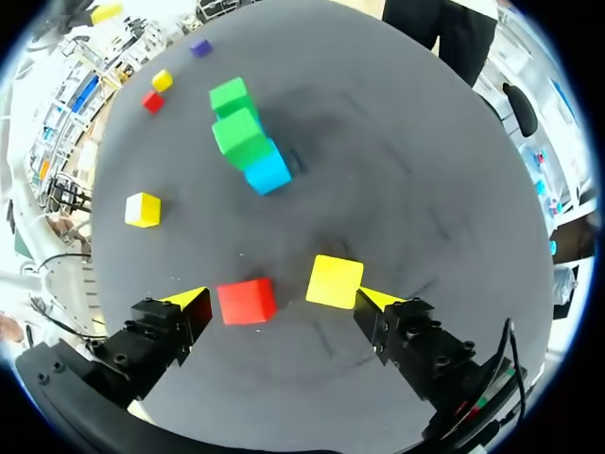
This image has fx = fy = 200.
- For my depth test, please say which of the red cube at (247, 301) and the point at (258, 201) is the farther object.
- The point at (258, 201).
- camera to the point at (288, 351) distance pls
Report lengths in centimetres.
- 14.0 centimetres or so.
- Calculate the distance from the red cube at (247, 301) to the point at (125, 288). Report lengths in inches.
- ~8.0 inches
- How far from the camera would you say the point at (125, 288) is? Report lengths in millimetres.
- Its depth is about 189 millimetres.
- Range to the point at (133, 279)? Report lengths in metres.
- Maybe 0.187 metres.
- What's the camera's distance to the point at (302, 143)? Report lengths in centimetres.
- The camera is 17.6 centimetres from the point at (302, 143).
